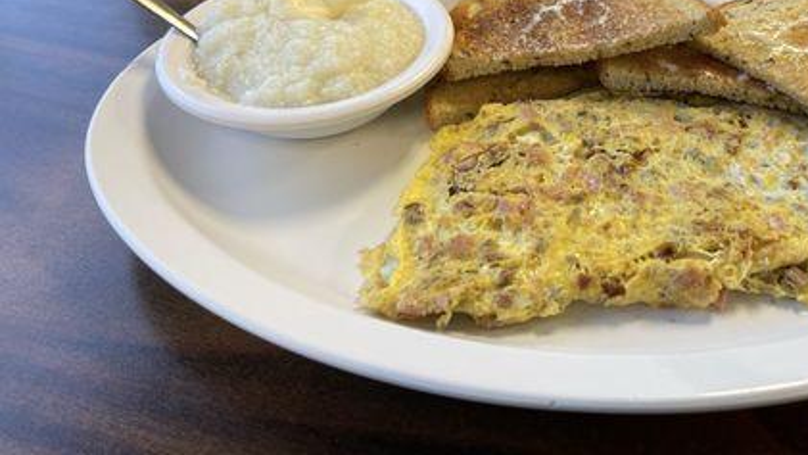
distance from camera to the white bowl seen at (306, 116) (cm) = 44.1
larger camera distance point (231, 25) or point (187, 260) = point (231, 25)
distance from the bowl of grits seen at (306, 52) to the white bowl seen at (306, 116) (cm) = 2.8
Euclidean the omelette seen at (643, 210)–point (81, 106) (cm) = 23.1
dist point (187, 260) to point (231, 25) (cm) = 11.4
